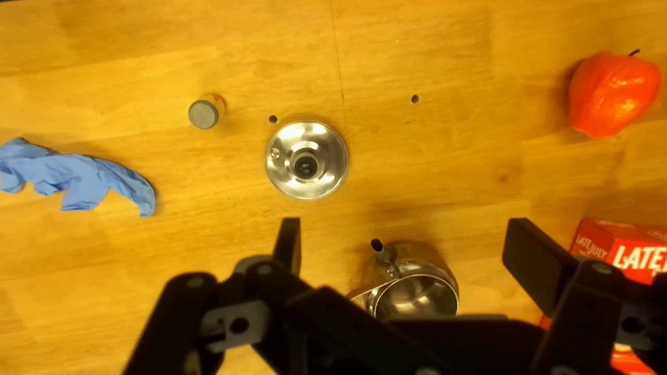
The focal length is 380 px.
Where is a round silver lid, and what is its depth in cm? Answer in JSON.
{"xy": [306, 150], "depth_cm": 41.9}
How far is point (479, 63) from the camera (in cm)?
41.3
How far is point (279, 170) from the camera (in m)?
0.43
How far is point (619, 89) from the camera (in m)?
0.35
